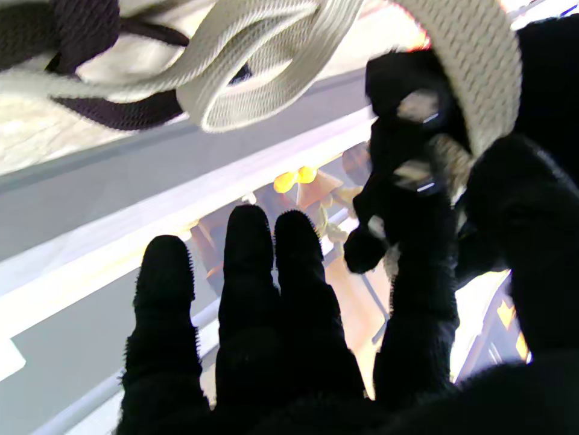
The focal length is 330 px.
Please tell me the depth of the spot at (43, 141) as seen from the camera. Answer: The spot at (43, 141) sits about 33.2 cm away.
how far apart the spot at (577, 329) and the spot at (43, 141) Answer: About 41.0 cm, straight-line.
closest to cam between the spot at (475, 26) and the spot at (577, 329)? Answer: The spot at (577, 329) is the nearer one.
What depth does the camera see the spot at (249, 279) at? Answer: About 10.8 cm.
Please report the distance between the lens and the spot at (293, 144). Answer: Depth: 58.2 cm.
